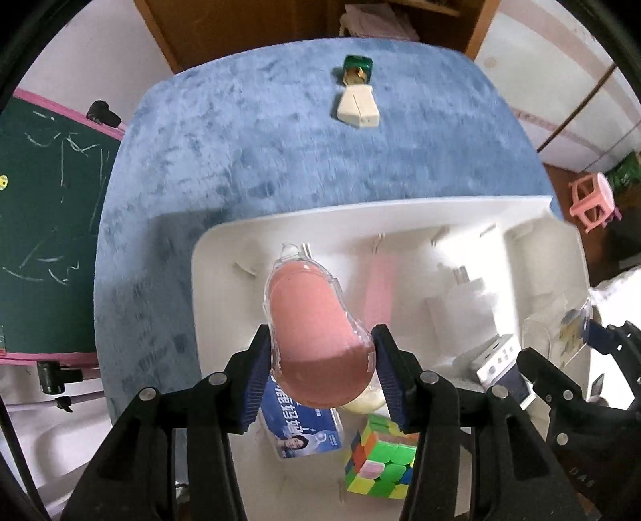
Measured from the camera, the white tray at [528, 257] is 19.7 cm away.
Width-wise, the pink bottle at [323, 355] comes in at 3.8 cm.
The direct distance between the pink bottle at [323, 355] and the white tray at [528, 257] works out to 24.8 cm.
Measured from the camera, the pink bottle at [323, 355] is 9.9 cm away.
